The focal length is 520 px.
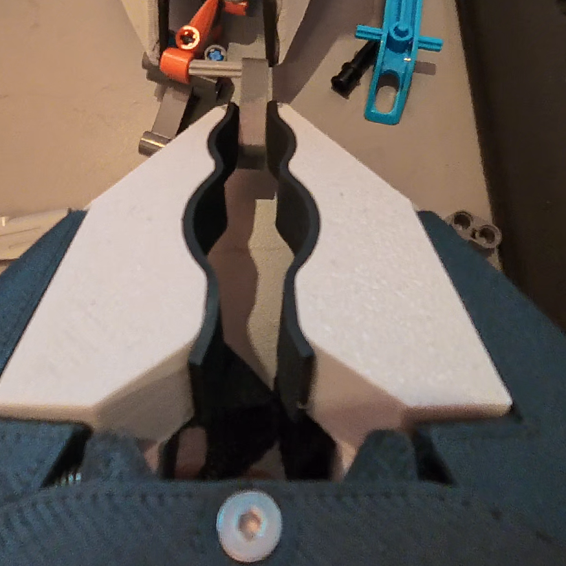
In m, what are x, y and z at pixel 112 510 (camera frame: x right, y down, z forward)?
(-0.017, 0.020, 0.056)

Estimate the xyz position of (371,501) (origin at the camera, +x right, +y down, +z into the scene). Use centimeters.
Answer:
(0.8, 2.0, 5.8)

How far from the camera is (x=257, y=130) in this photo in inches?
5.40

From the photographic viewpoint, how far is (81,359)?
0.072m

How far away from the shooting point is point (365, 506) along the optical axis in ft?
0.188

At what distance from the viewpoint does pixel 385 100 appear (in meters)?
0.169

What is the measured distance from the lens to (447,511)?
5.8 cm

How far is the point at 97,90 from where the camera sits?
16.4cm

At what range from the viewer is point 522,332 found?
0.256 ft

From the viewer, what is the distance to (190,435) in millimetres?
158

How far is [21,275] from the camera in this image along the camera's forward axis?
8.1cm
